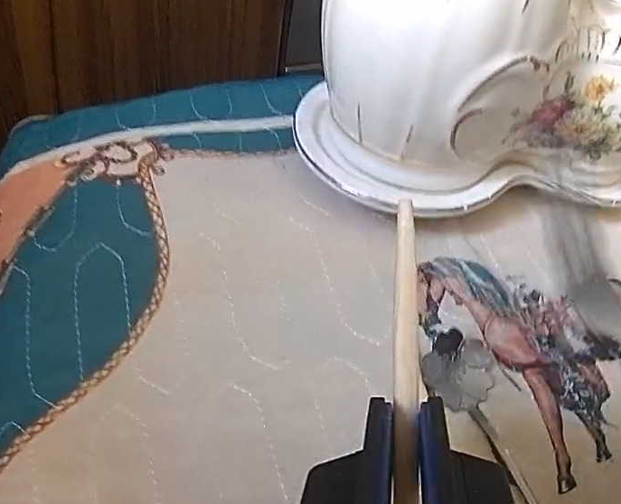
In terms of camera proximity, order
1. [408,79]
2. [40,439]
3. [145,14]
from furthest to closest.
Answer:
[145,14], [408,79], [40,439]

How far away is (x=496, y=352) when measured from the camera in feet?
0.646

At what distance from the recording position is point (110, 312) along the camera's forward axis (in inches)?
7.48

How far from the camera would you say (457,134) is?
193 mm

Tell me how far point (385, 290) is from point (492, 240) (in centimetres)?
6.0

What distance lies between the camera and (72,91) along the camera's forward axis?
15.57 inches

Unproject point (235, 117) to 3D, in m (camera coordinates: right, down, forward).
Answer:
(-0.038, -0.066, 0.268)

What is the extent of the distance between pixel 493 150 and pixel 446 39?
2.50 inches

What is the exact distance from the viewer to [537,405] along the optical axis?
183mm

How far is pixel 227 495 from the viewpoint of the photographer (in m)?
0.154

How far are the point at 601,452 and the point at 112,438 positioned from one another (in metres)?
0.168

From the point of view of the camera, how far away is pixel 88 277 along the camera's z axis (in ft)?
0.647

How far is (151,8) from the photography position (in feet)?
1.233

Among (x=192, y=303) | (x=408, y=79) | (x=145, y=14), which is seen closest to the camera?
(x=408, y=79)

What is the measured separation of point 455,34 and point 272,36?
308 millimetres

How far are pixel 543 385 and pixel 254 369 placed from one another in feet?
0.346

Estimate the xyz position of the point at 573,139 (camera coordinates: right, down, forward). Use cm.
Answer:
(10.9, -4.9, 21.3)

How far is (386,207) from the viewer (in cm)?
21.6

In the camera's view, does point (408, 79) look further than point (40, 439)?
Yes

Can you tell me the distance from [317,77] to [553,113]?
0.472 ft

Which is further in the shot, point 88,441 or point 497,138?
point 497,138

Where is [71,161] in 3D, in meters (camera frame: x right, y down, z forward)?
(-0.110, -0.042, 0.237)
